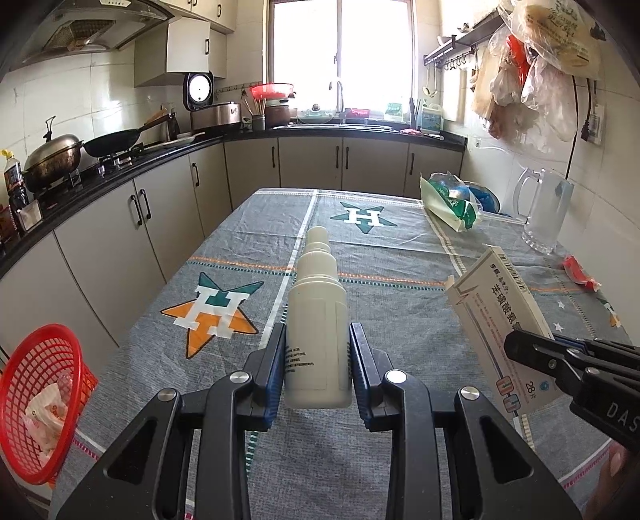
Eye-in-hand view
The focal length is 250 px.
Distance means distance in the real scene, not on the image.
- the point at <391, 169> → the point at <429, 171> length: 9.0 inches
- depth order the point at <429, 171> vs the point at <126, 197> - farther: the point at <429, 171>
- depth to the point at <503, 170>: 29.8 inches
